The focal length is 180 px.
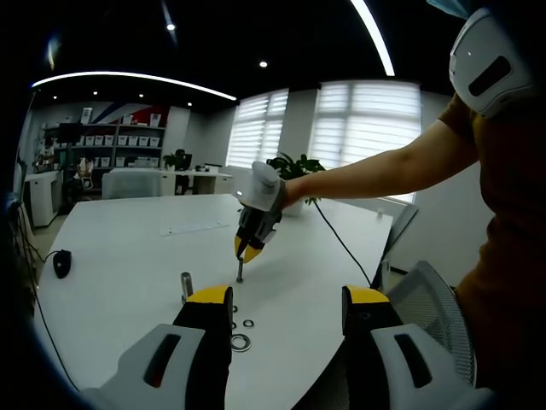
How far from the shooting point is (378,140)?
6.815 feet

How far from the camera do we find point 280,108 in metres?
3.149

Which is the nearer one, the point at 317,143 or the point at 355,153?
the point at 355,153

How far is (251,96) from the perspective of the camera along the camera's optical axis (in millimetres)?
3560

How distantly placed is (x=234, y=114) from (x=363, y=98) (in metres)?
3.100

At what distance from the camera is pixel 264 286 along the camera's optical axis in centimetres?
38.8

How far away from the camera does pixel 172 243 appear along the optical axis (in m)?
0.481

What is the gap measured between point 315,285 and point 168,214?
27.33 inches

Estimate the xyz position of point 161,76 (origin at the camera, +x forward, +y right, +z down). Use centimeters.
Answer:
(234.0, -248.7, -278.0)

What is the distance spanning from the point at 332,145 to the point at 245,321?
2.664 meters

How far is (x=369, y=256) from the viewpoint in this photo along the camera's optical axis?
65.0 cm

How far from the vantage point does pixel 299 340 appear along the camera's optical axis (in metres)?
0.245

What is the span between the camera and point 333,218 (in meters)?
1.252

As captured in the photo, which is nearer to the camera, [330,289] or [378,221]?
[330,289]

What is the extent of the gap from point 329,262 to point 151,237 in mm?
593

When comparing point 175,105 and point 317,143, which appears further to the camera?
point 175,105

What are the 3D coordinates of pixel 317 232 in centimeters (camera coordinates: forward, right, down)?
(87.4, 18.0, 11.0)

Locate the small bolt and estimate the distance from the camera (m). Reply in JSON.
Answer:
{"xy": [240, 272], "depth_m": 0.380}

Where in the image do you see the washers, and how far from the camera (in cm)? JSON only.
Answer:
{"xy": [241, 344], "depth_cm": 21.6}
